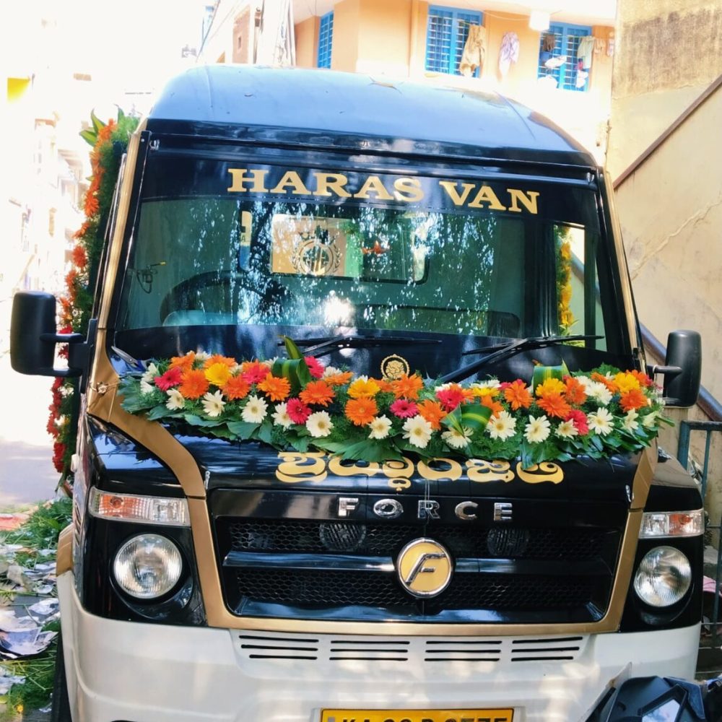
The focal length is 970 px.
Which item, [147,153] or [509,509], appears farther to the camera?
[147,153]

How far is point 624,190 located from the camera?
10.0 meters

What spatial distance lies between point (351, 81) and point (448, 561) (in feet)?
8.64

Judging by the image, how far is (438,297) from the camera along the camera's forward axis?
4133mm

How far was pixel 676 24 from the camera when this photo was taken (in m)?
10.8

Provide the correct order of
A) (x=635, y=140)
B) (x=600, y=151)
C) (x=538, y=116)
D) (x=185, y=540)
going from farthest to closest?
(x=600, y=151) > (x=635, y=140) > (x=538, y=116) > (x=185, y=540)

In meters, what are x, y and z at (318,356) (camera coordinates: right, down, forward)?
(-0.16, -0.02, 3.69)

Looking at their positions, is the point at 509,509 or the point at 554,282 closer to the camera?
the point at 509,509

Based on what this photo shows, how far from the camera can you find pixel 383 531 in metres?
3.17

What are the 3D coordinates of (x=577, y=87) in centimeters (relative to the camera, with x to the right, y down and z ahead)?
(542, -685, 2431)

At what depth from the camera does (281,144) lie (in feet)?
13.5

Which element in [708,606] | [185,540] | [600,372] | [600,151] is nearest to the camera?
[185,540]

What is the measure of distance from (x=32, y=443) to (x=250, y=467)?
10.9 m

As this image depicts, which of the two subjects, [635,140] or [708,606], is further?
[635,140]

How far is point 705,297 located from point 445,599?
6.20 metres

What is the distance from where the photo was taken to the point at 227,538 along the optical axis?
3086 mm

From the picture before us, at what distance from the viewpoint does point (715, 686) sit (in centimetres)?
255

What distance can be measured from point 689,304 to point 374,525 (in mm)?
6448

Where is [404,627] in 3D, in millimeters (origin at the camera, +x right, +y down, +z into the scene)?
(139, 850, 3100)

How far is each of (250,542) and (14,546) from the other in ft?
15.6

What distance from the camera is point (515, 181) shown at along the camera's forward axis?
4.27 metres

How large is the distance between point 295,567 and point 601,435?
48.2 inches

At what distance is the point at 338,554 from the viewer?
124 inches
